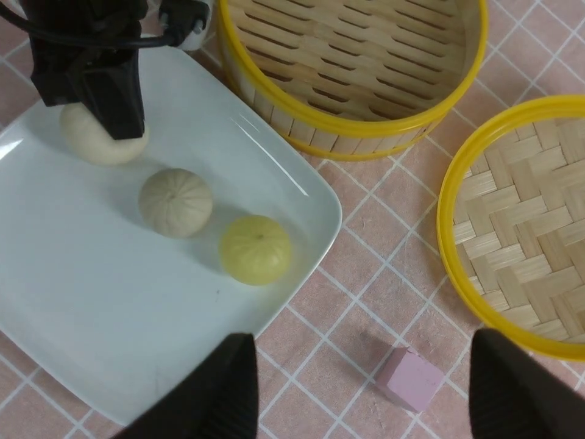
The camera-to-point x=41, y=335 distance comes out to 41 centimeters.
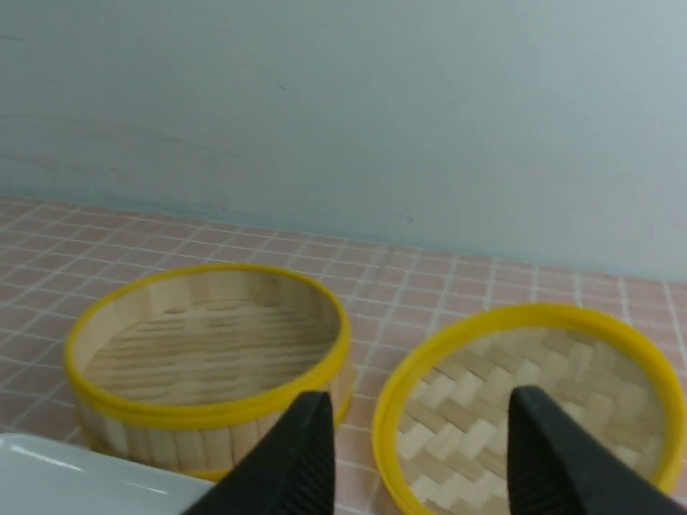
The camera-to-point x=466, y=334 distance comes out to 55 centimeters.
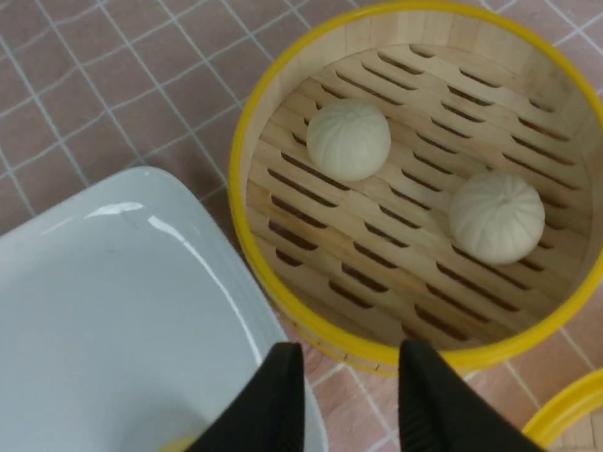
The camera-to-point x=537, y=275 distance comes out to 33 centimeters.
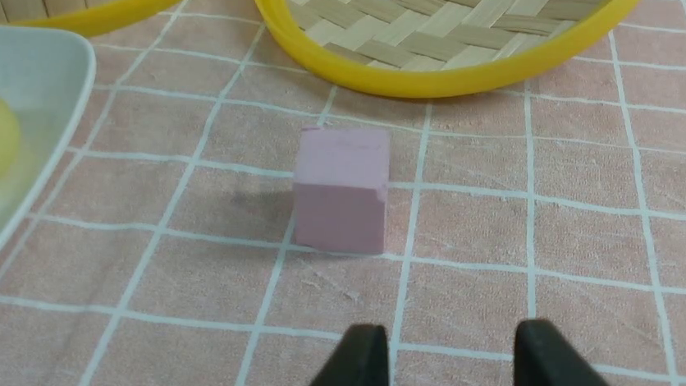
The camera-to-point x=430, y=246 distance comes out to 29 centimeters.
